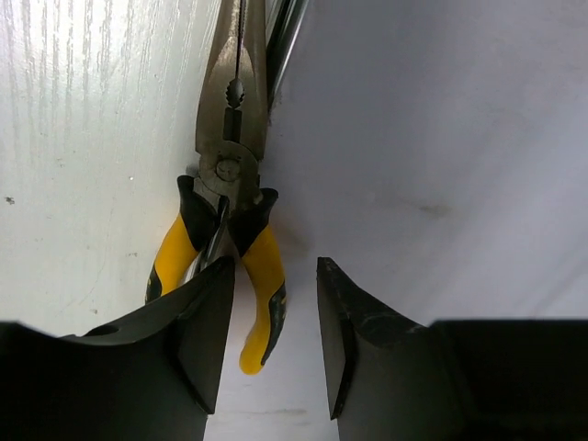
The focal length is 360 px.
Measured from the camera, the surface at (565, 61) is 12.4 cm away.
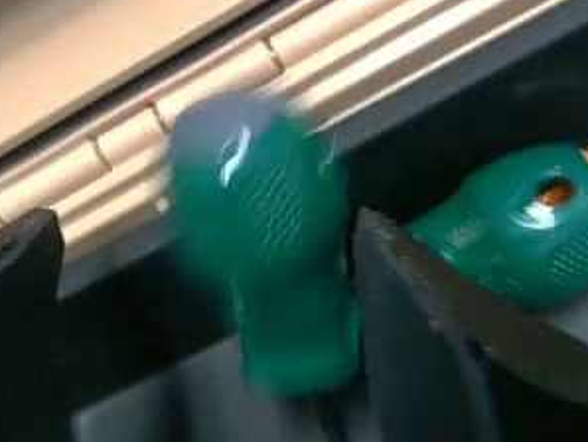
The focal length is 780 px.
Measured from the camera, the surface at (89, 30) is 18.4 cm away.
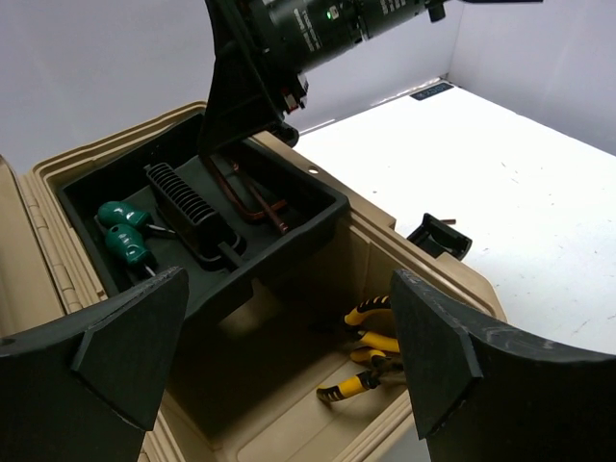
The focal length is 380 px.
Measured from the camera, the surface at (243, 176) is 44.6 cm away.
